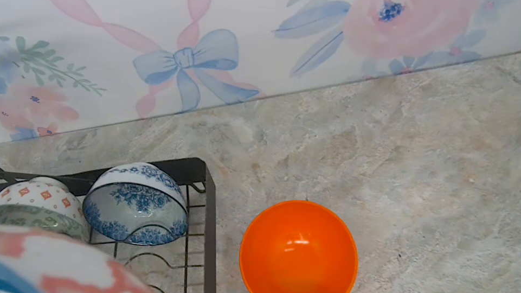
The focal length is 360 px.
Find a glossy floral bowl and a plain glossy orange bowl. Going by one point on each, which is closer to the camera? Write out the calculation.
Glossy floral bowl: pixel (134, 208), depth ≈ 45.9 cm
Plain glossy orange bowl: pixel (300, 262), depth ≈ 38.2 cm
Depths: 38.2 < 45.9
Closer: plain glossy orange bowl
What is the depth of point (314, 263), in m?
0.376
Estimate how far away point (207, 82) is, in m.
0.517
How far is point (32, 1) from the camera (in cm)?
42.0
